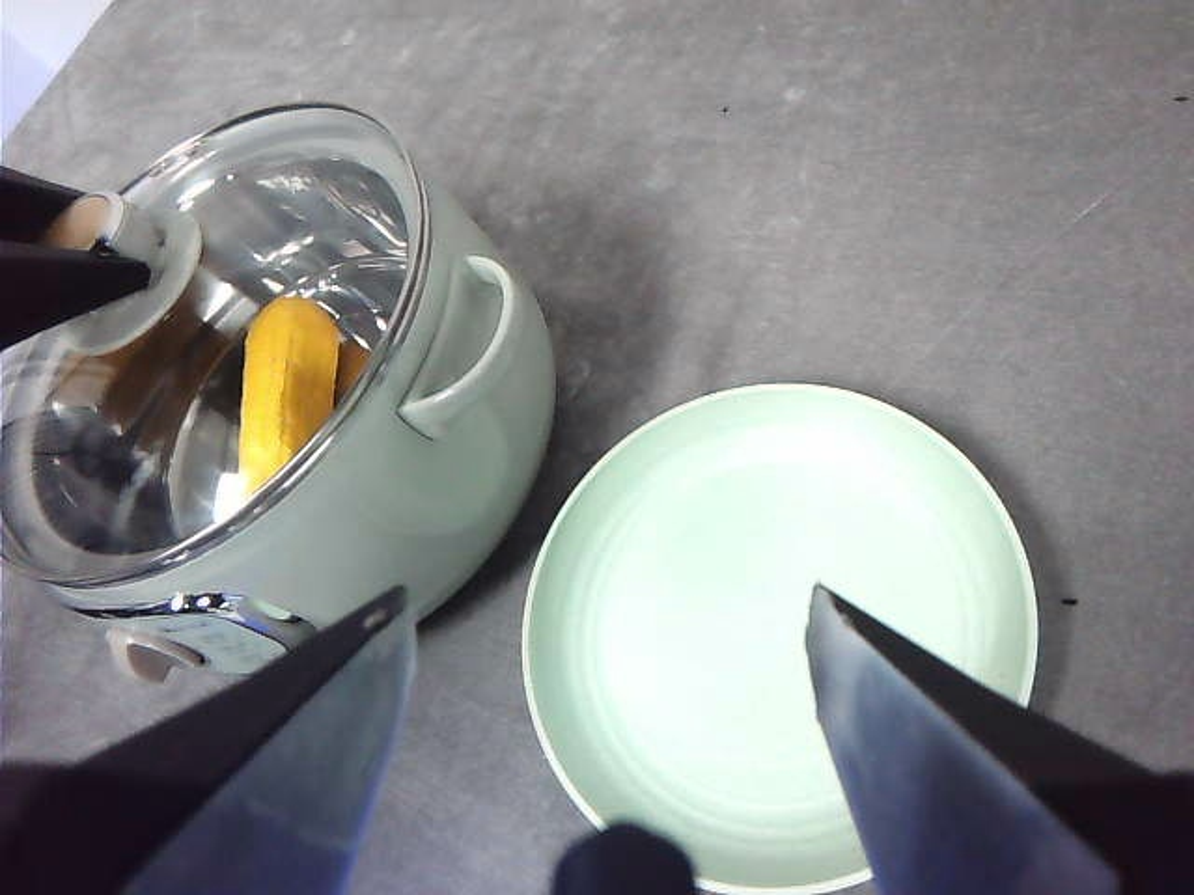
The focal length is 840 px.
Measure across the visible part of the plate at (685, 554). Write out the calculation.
Real span ≈ 20.2 cm
Opposite edges: (594, 823), (941, 438)
Apparent span = √((941 − 594)² + (823 − 438)²) = 518 px
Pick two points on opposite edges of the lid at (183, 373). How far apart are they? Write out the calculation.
Real span ≈ 24.3 cm
Opposite edges: (34, 574), (372, 119)
Apparent span = √((372 − 34)² + (574 − 119)²) = 567 px
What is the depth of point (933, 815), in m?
0.09
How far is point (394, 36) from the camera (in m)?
0.69
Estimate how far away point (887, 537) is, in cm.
34.6
